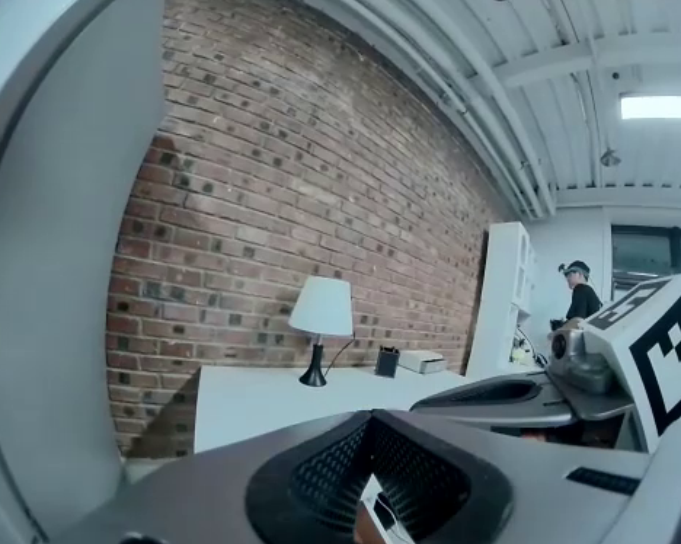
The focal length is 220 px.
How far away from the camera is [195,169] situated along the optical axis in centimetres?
64.6

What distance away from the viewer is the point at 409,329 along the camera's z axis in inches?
46.62

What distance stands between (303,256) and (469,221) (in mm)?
1387

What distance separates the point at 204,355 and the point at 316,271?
0.51 meters

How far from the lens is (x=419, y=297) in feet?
4.03

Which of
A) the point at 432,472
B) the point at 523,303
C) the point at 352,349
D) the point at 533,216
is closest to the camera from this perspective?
the point at 432,472

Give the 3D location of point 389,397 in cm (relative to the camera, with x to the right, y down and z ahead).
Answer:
(16.4, 43.4, 66.7)

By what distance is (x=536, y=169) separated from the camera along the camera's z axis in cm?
149.4

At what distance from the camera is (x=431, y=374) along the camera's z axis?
99.7cm

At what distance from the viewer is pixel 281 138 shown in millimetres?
798

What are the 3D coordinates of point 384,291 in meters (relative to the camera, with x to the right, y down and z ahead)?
(0.221, 0.096, 1.079)

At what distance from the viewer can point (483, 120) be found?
1279mm

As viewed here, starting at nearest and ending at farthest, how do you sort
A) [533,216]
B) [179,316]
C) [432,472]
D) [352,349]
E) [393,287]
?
1. [432,472]
2. [179,316]
3. [352,349]
4. [393,287]
5. [533,216]

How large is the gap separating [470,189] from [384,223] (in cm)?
106.1

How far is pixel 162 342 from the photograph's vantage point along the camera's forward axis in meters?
0.58

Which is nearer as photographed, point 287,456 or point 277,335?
point 287,456

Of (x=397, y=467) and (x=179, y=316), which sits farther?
(x=179, y=316)

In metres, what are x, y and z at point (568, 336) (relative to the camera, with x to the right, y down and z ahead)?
(0.148, 0.037, 0.095)

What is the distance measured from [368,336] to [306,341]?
32.8 centimetres

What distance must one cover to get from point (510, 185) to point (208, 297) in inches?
108.36

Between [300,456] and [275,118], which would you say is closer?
[300,456]

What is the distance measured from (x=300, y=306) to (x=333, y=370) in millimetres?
374

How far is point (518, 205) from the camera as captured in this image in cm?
222.5
